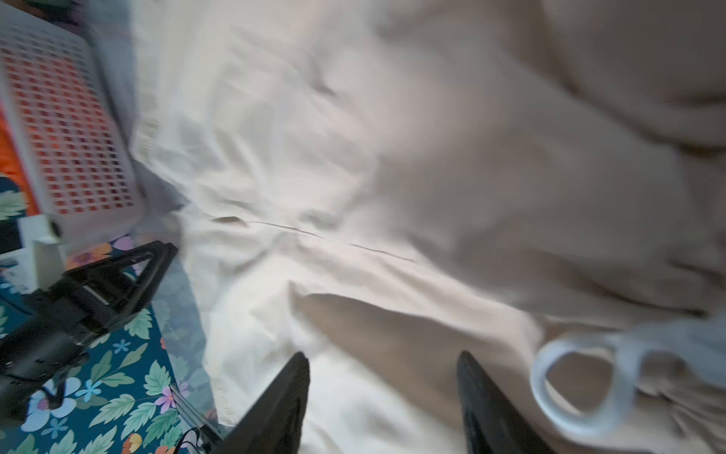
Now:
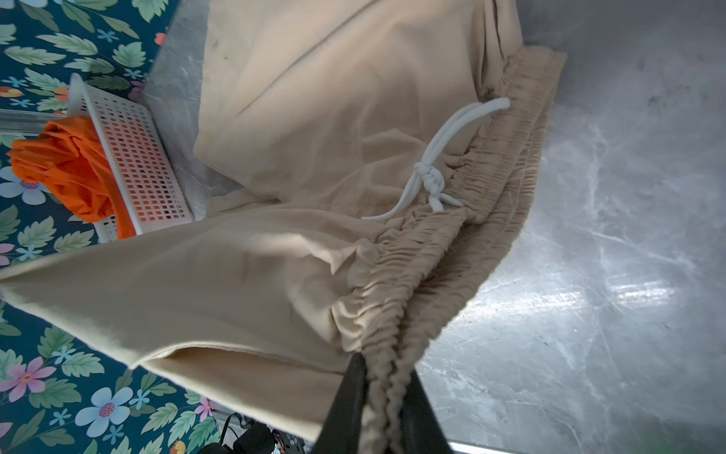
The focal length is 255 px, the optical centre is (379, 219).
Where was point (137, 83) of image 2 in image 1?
[80, 1]
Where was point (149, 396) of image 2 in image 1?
[100, 387]
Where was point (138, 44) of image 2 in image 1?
out of view
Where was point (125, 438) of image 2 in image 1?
[69, 432]
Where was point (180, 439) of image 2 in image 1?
[136, 432]
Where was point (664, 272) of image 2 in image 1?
out of view
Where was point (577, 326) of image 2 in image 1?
out of view
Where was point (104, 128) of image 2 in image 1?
[4, 69]
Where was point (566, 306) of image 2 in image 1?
out of view
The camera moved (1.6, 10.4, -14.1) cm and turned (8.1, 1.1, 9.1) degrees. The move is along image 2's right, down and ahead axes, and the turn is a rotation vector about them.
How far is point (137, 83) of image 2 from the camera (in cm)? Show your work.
Match in image 1: (80, 1)
Lens distortion: small, but non-square pixels can throw off triangulation
Depth ≈ 59.6 cm
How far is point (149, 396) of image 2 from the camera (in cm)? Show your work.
Match in image 1: (100, 387)
Lens distortion: small, but non-square pixels can throw off triangulation
Depth ≈ 63.2 cm
